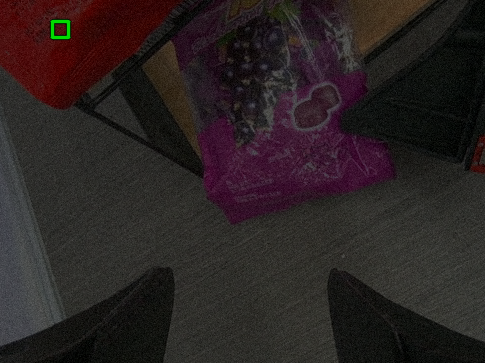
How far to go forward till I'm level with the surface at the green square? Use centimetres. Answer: Still 7.1 centimeters.
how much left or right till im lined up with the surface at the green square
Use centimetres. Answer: 7.1 centimeters left or so.
